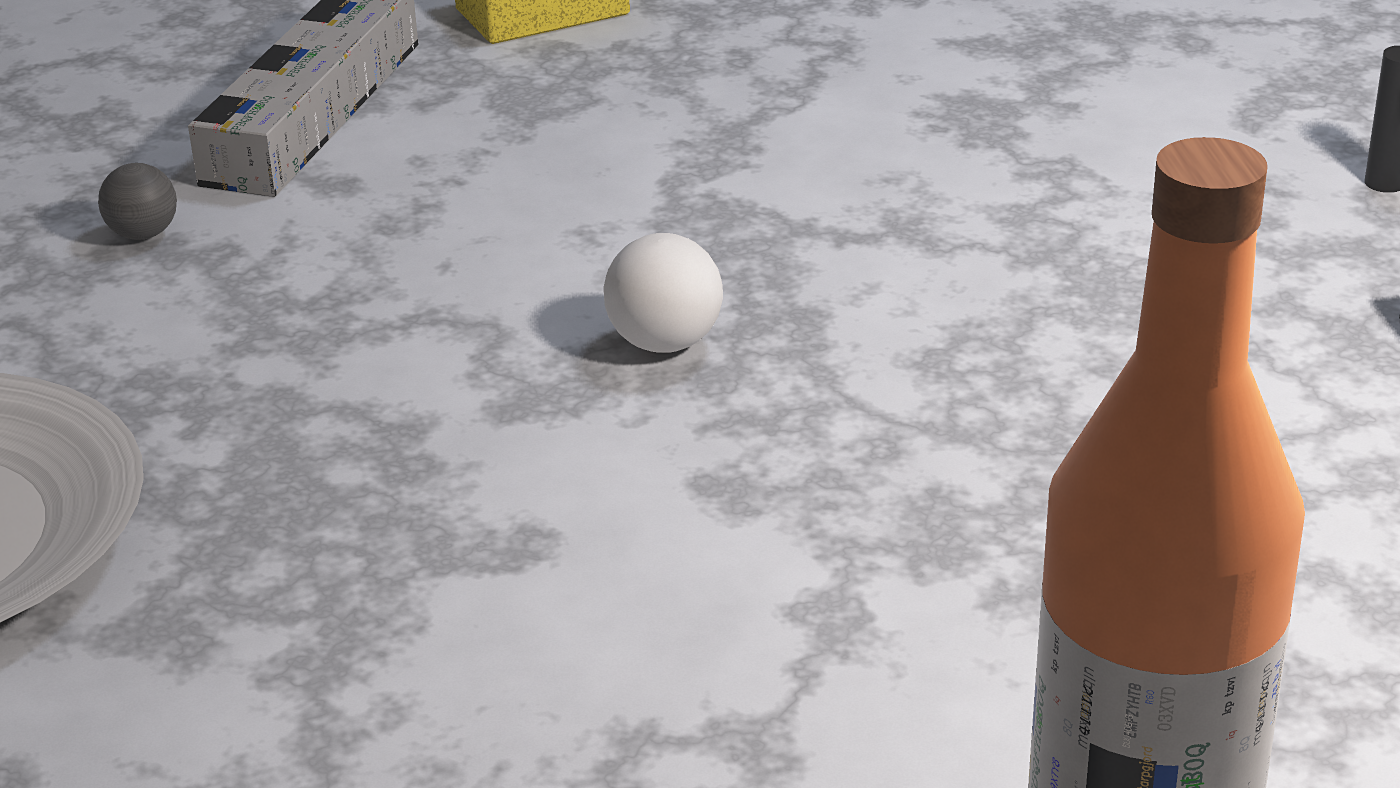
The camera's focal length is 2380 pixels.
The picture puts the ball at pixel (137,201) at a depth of 1219 mm.
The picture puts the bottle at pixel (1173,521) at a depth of 685 mm.
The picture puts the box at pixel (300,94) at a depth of 1298 mm.
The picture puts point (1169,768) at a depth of 727 mm.
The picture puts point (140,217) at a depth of 1222 mm.
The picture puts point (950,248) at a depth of 1217 mm.
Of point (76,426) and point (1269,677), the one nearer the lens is point (1269,677).
